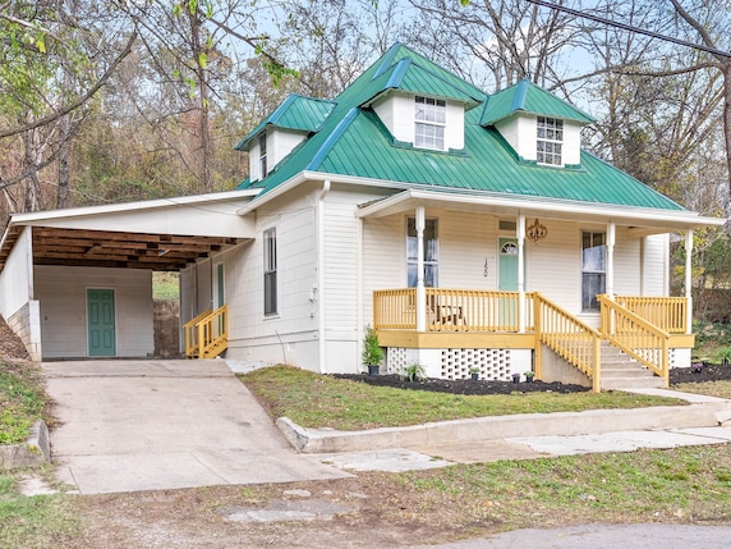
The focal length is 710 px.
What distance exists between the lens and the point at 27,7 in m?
14.2

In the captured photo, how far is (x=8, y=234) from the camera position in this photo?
15.8 m

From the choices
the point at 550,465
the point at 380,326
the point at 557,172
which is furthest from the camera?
the point at 557,172

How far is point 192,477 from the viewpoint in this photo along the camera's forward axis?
6949 mm

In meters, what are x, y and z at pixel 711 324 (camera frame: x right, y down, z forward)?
(12.99, 1.87, 26.61)

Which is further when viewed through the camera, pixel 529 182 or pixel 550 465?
pixel 529 182

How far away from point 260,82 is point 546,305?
1979 cm

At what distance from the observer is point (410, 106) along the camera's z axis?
599 inches

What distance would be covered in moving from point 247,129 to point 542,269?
18540 millimetres

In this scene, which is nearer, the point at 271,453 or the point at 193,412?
the point at 271,453

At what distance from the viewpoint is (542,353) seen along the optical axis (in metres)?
13.6

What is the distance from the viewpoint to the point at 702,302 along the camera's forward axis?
3077 cm

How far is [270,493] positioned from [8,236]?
12283 millimetres

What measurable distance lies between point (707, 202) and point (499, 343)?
2002 cm

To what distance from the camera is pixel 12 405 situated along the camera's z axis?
881cm

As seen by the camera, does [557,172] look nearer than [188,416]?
No

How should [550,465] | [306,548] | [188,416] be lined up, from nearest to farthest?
[306,548], [550,465], [188,416]

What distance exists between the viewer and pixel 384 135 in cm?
1534

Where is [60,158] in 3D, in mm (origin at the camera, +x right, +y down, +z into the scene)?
(-11718, -4473, 27684)

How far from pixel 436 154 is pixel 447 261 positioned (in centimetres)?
236

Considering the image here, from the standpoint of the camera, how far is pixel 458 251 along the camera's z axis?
15.1 metres

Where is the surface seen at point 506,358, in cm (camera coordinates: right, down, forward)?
(271, 162, 1366)

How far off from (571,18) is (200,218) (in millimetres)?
16802
